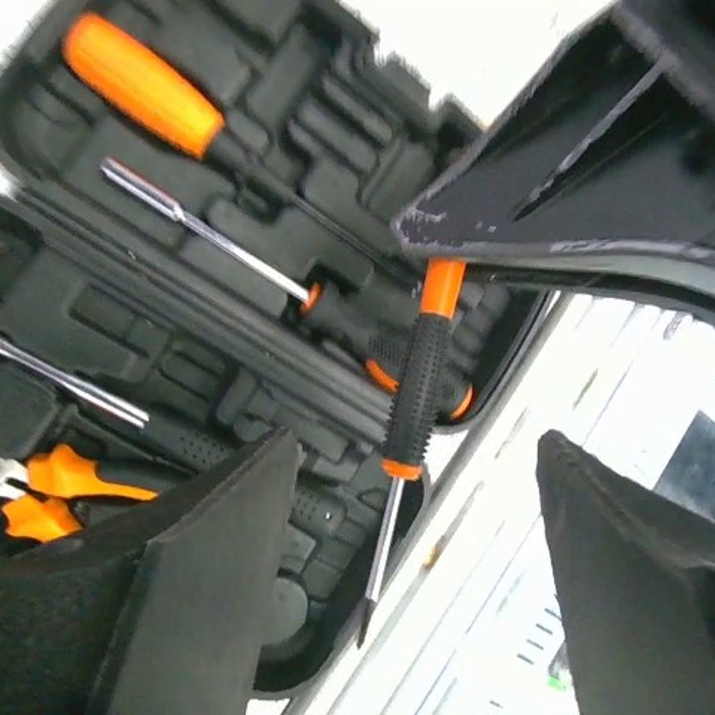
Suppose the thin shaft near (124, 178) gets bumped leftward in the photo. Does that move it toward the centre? no
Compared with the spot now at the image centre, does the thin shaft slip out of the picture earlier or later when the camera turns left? later
